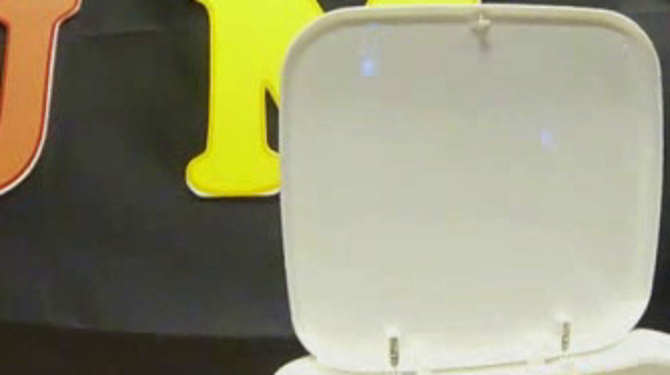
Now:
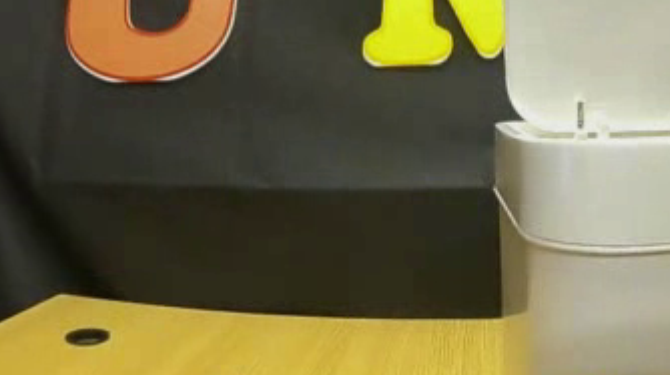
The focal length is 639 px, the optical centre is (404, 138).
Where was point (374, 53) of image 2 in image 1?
[198, 180]
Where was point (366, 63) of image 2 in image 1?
[189, 191]
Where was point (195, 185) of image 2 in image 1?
[8, 321]
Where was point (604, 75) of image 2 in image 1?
[426, 295]
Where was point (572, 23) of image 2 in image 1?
[381, 228]
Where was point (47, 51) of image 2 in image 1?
out of view
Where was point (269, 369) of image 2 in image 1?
out of view
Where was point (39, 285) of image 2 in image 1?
out of view
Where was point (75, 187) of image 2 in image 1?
out of view
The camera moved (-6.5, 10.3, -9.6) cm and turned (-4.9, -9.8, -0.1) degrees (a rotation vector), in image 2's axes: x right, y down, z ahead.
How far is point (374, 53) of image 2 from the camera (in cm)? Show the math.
In image 1: (198, 180)
Lens distortion: too large to triangulate
Estimated depth ≈ 71.9 cm
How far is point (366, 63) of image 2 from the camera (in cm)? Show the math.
In image 1: (189, 191)
Lens distortion: too large to triangulate
Estimated depth ≈ 71.8 cm
